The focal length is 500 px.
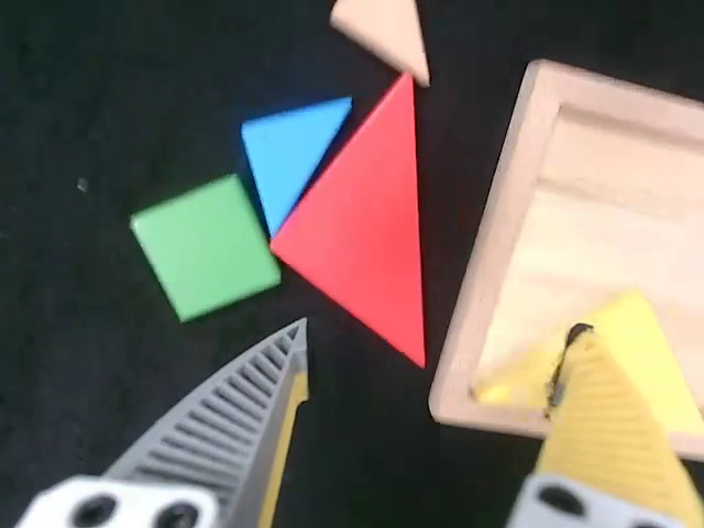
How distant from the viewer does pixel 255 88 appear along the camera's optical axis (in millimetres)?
152

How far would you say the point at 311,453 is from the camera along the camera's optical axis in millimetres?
186

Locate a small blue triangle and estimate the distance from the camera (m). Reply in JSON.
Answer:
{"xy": [292, 143], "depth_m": 0.149}

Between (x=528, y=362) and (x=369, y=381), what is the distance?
5.7cm

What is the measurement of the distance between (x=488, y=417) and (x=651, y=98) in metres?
0.119

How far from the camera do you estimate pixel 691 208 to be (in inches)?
6.53

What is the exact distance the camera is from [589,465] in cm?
8.3

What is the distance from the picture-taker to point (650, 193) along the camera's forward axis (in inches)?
6.46

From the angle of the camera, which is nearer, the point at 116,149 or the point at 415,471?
the point at 116,149

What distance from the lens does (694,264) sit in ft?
0.560

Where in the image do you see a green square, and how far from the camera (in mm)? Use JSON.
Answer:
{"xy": [206, 248], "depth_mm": 156}

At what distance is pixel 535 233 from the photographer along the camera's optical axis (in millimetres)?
165

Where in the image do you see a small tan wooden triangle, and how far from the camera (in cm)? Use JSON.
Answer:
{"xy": [380, 28], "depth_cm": 14.5}

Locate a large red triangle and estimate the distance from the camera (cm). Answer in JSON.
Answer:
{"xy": [369, 232], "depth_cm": 16.0}

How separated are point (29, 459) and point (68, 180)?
4.06 inches

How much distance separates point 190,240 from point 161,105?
0.042 metres

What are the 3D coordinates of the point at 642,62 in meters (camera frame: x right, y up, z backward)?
(0.091, 0.063, -0.156)

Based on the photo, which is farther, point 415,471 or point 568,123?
point 415,471

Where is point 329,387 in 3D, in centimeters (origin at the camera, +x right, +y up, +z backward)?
(-0.8, -4.5, -17.9)

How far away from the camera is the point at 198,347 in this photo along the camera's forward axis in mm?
172
